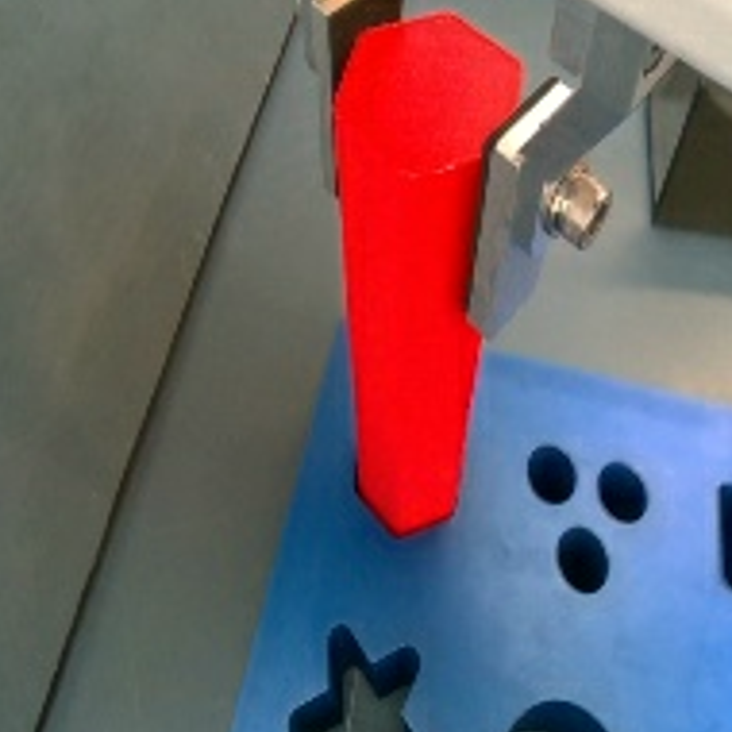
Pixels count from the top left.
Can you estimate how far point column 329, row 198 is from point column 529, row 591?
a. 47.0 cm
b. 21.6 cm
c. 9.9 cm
b. 21.6 cm
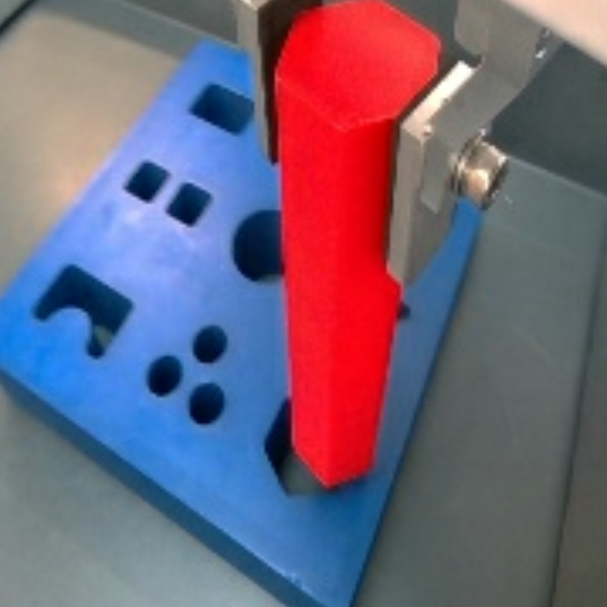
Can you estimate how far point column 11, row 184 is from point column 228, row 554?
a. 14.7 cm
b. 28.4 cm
b. 28.4 cm
